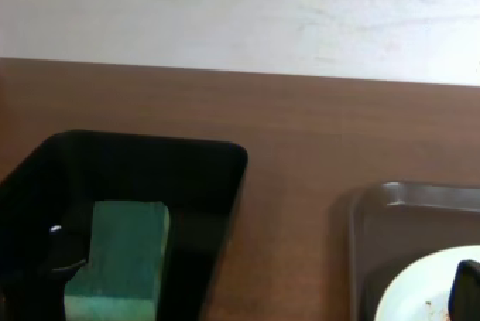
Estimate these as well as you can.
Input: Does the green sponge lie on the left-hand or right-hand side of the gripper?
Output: left
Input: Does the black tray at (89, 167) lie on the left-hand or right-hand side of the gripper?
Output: left
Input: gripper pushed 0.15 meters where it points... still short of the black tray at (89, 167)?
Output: yes
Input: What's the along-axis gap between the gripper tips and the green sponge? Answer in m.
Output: 0.126 meters
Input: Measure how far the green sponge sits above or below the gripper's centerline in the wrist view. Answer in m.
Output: 0.134 meters down
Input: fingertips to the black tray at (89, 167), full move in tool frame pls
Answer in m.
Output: 0.129 meters left, 0.144 meters down, 0.289 meters forward
